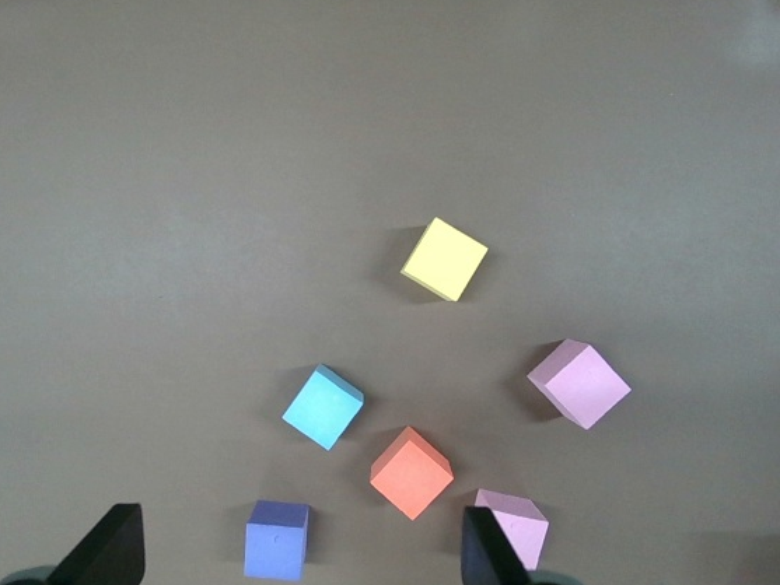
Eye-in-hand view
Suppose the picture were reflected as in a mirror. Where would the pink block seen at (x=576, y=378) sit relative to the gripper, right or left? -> left
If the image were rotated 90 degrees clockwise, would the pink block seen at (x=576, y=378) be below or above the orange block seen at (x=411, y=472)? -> below
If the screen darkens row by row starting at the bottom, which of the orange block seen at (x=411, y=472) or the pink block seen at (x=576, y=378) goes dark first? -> the orange block
